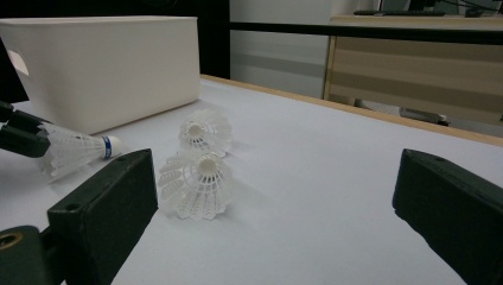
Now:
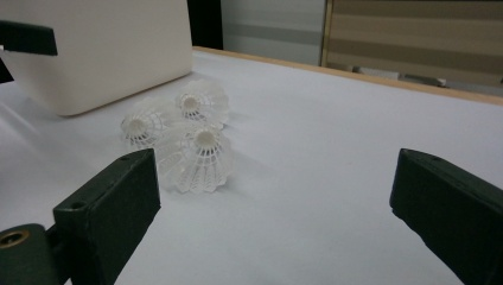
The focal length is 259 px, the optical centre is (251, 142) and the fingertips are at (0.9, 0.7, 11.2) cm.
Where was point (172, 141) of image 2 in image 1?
[175, 167]
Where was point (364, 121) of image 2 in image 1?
[364, 155]
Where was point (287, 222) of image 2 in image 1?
[284, 253]
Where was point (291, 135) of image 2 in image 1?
[291, 166]
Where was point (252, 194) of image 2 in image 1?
[250, 223]
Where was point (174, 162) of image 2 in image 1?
[176, 187]
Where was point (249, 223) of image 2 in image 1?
[246, 253]
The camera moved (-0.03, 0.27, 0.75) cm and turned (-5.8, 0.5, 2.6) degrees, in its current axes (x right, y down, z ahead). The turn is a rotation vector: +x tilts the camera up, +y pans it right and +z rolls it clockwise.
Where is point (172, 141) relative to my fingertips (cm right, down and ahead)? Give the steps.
Same point in image 1: (175, 167)
Lens distortion: small
With the camera's turn undone = (175, 167) rotated by (5.8, -0.5, -2.6) degrees = (174, 144)
Disparity in y = 144 - 141 = 3 px, too small to triangulate
Depth ≈ 24.0 cm
Right of the camera = (x - centre x) * depth / focal length = (172 - 251) * 24.0 / 259 = -7.3 cm
Down from the camera = (y - centre y) * depth / focal length = (141 - 142) * 24.0 / 259 = -0.1 cm
Offset = (right, down, depth) - fingertips = (-7.3, -0.1, 24.0) - (0.9, 0.7, 11.2) = (-8.2, -0.8, 12.8) cm
Between the fingers? no
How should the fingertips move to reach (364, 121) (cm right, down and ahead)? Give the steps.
Same point in image 1: (364, 155)
Lens distortion: small
With the camera's turn undone = (364, 155) rotated by (5.8, -0.5, -2.6) degrees = (361, 124)
Disparity in x = 361 - 364 = -3 px, too small to triangulate
Depth ≈ 30.7 cm
Right of the camera ≈ 13.6 cm
Down from the camera ≈ -2.4 cm
Offset = (right, down, depth) - fingertips = (13.6, -2.4, 30.7) - (0.9, 0.7, 11.2) = (12.7, -3.1, 19.5) cm
Between the fingers? no
